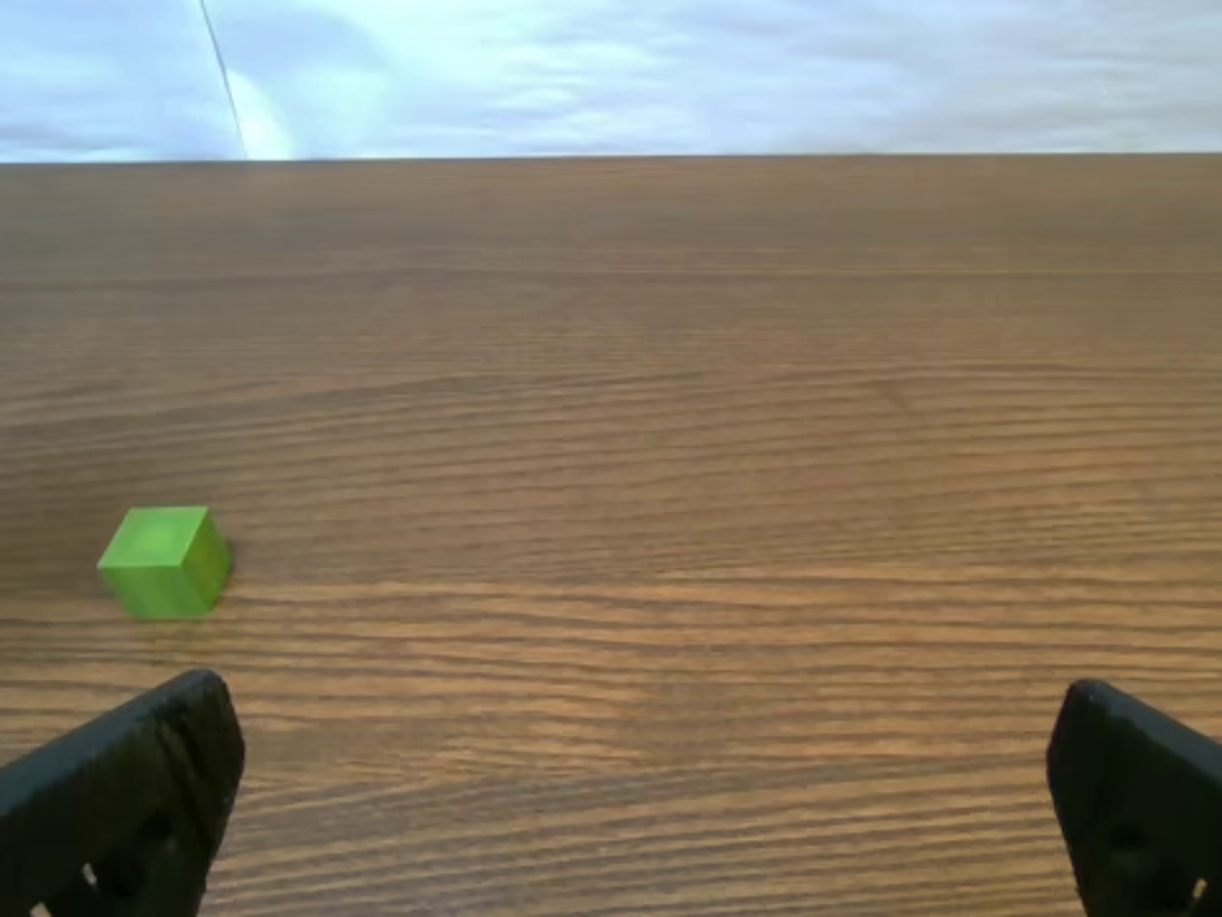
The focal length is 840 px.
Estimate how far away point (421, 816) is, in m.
0.23
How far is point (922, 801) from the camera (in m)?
0.23
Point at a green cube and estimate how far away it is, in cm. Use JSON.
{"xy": [166, 561], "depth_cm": 26.6}
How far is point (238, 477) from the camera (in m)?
0.33
